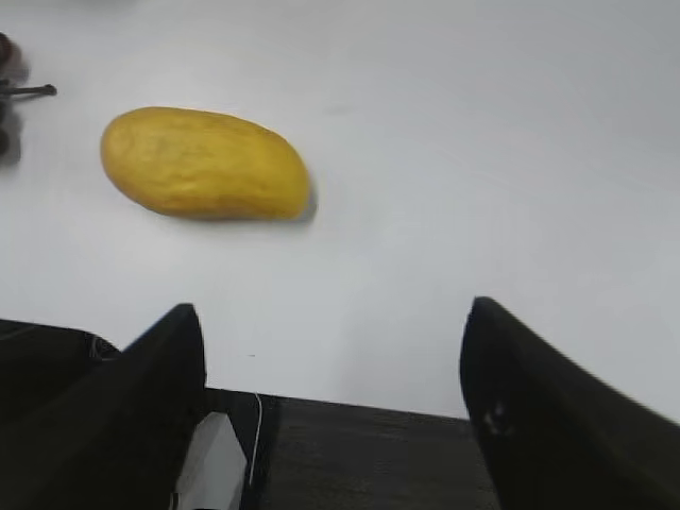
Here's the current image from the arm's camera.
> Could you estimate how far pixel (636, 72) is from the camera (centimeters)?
About 34.6 cm.
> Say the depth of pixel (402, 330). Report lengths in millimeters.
327 mm or so.
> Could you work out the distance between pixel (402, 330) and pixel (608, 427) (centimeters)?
Close to 25.7 cm.
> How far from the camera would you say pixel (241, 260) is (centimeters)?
About 32.2 cm.
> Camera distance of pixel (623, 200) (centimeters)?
That's 34.1 cm.
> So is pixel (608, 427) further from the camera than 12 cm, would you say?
no
